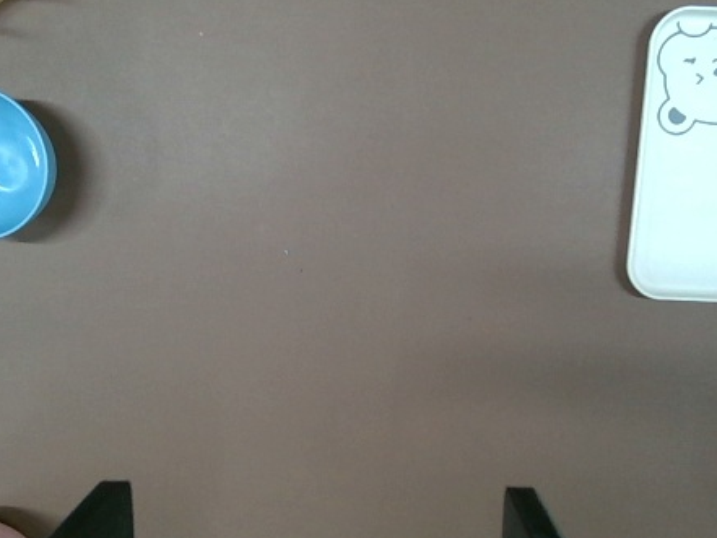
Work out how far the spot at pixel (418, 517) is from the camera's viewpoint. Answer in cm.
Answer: Close to 63.8 centimetres.
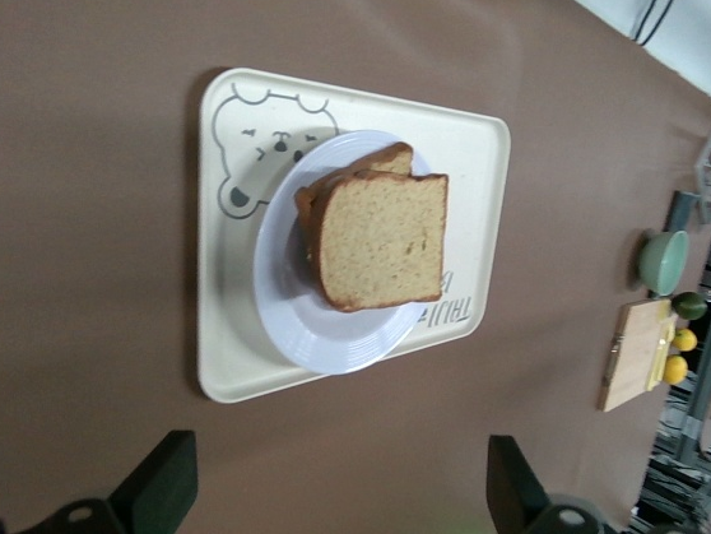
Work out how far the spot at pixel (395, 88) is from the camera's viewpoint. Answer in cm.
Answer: Close to 46.8 centimetres.
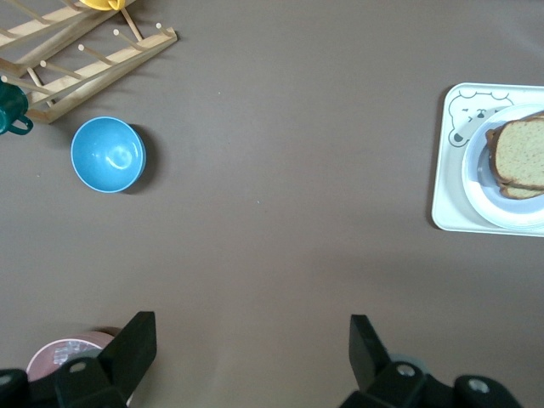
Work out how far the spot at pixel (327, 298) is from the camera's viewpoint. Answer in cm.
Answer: Close to 64.5 centimetres.
